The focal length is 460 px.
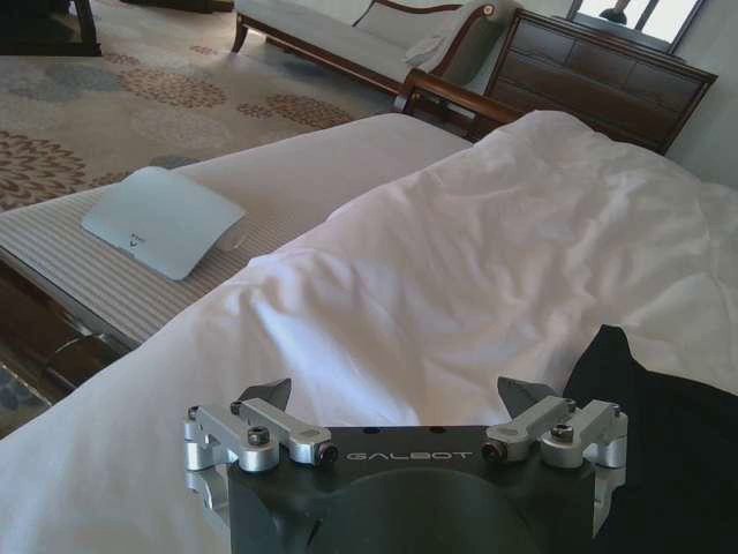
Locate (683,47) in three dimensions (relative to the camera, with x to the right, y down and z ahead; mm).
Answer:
(1899, -1420, 2738)

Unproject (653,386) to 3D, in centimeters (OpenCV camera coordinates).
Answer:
(24.7, 9.0, 39.4)

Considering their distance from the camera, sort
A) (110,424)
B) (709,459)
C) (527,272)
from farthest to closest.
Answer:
(527,272), (709,459), (110,424)

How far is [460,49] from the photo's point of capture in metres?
2.68

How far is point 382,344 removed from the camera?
36.6cm

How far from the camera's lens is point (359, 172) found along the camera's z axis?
1095 mm

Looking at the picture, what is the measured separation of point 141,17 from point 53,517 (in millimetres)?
3998

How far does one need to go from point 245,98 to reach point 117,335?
249.9 centimetres

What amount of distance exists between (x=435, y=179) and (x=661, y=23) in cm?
300.7

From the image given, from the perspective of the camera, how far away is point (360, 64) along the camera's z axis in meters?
2.92

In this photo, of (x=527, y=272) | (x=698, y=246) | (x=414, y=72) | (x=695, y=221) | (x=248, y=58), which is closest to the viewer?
(x=527, y=272)

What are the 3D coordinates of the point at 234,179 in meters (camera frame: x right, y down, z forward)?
(-0.265, -0.203, 0.894)

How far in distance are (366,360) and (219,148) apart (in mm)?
1887

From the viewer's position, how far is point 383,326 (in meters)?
0.38

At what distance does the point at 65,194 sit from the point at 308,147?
871mm

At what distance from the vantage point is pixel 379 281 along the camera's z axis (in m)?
0.40

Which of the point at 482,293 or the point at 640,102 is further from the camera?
the point at 640,102

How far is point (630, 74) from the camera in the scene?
2.53 metres

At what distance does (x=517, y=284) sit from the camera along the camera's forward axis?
514 millimetres

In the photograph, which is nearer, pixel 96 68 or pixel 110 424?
pixel 110 424

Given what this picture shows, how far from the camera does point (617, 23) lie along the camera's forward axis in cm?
281.3

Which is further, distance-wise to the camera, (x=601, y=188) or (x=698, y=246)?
(x=601, y=188)

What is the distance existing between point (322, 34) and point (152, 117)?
142.7 centimetres
